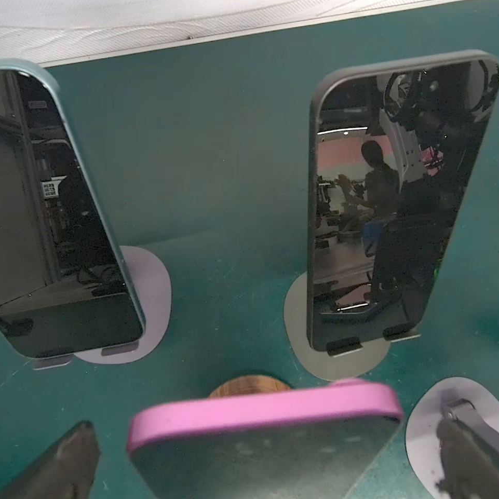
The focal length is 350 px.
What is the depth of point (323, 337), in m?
0.20
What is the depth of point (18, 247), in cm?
15.5
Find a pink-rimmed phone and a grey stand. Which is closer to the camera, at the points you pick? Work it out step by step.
Pink-rimmed phone: pixel (250, 464), depth ≈ 10.1 cm
Grey stand: pixel (347, 365), depth ≈ 26.5 cm
Depths: 10.1 < 26.5
Answer: pink-rimmed phone
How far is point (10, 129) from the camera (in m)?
0.13
